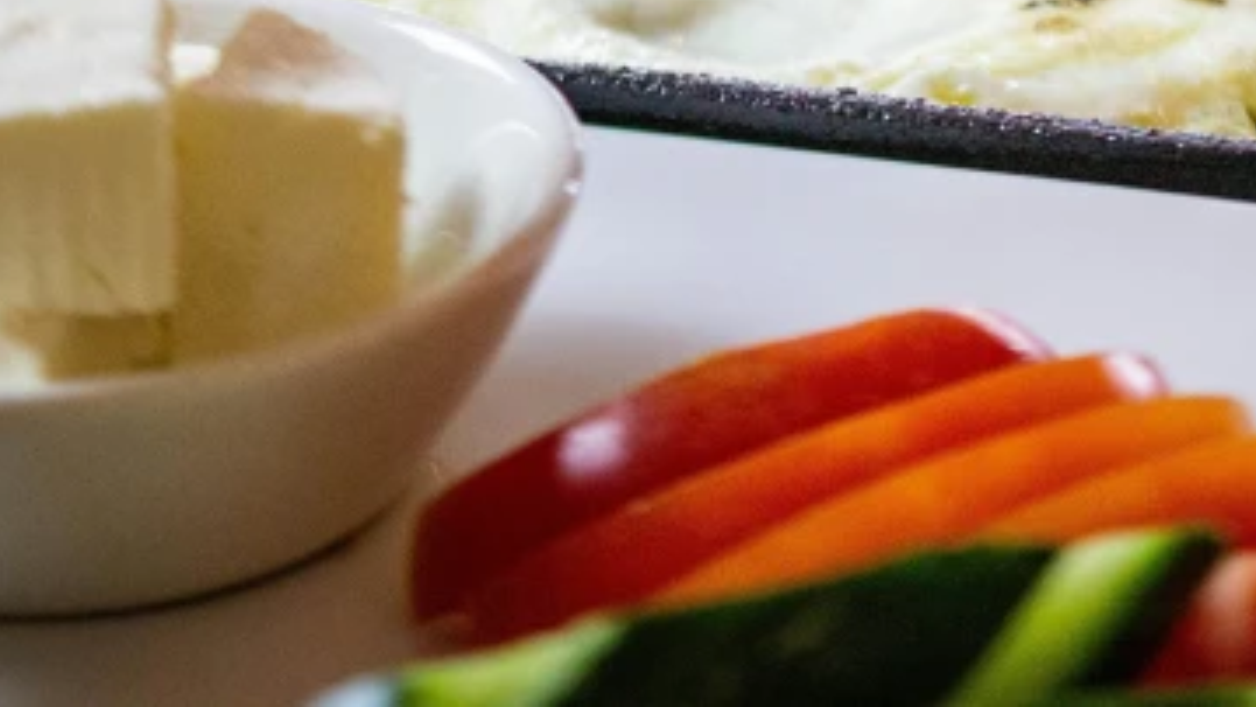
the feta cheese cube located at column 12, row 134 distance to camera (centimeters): 42.0
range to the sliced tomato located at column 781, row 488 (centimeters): 42.9
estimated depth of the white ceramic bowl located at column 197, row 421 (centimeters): 42.9
